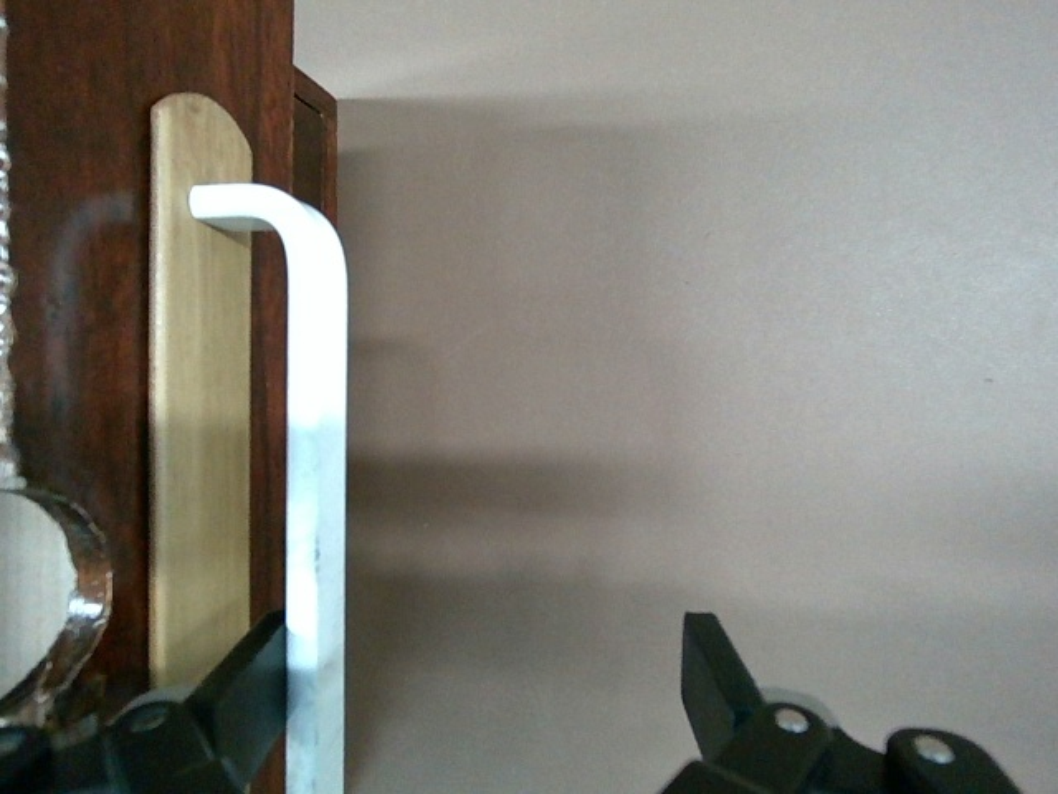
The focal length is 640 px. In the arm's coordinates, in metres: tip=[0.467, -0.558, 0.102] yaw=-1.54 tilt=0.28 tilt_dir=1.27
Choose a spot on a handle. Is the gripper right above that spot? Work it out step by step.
Handle: at (237, 207)
Going straight down, the gripper lands at: (582, 549)
Offset right in the picture ≈ -0.040 m
Offset up in the picture ≈ 0.104 m
Picture right, in the arm's axes = (cos(yaw), sin(yaw)) = (cos(-1.54), sin(-1.54)) = (0.031, -1.000)
Picture up, in the arm's axes = (-sin(yaw), cos(yaw)) = (1.000, 0.031)
Move = offset right * picture right + offset up * picture up = -0.040 * (0.031, -1.000) + 0.104 * (1.000, 0.031) = (0.103, 0.043) m
Goal = tip + move = (0.467, -0.558) + (0.103, 0.043) = (0.570, -0.515) m
Distance to move = sqrt(0.103^2 + 0.043^2) = 0.112 m
Lined up (within 0.02 m)? 0.112 >= 0.02, so no
